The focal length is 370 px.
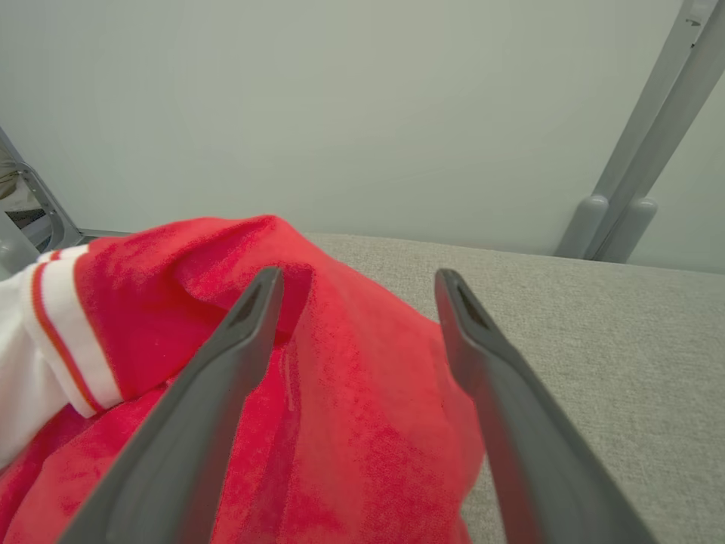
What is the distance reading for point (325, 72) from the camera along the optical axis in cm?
45.6

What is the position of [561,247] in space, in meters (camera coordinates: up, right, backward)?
(0.040, 0.319, -0.597)

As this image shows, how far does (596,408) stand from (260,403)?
0.558ft

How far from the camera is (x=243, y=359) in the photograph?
7.6cm

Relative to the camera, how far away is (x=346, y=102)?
0.481 metres

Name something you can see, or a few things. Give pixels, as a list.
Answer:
- garment (347, 423)

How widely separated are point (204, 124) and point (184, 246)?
0.505 meters

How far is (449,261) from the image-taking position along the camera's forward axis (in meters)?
0.285

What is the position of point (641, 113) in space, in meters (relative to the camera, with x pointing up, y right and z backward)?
(0.191, 0.336, -0.438)

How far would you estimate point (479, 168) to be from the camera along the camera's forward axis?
1.711 feet

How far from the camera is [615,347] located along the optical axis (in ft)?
0.728

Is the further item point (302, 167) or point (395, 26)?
point (302, 167)

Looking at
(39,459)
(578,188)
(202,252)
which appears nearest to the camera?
(202,252)

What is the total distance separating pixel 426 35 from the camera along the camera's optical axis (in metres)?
0.412

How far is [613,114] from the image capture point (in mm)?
444

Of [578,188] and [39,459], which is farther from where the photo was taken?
[578,188]

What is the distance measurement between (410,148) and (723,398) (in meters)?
0.419

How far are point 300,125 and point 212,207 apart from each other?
24.4 centimetres
